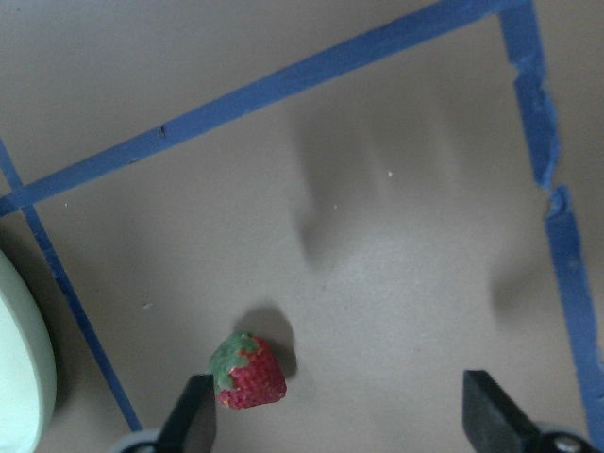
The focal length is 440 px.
Looking at the image, how far left or right of the fingertips is the strawberry at [243, 365]? Answer in centimetres. Return JSON. Count left as positive.
Answer: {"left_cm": 3.9}
How far must you still advance to be level with the strawberry at [243, 365]? Answer in centimetres. Return JSON.
Answer: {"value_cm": 3.2}
